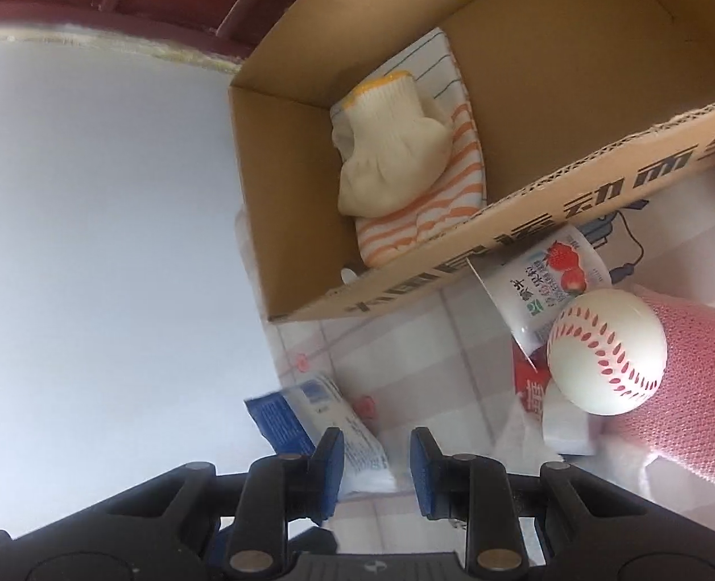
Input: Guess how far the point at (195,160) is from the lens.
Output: 923 millimeters
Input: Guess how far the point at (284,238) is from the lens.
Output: 333 millimeters
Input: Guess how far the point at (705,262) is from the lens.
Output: 186 millimeters
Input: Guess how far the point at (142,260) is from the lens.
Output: 746 millimeters
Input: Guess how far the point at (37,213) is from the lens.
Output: 631 millimeters
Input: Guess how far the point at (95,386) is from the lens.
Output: 601 millimeters
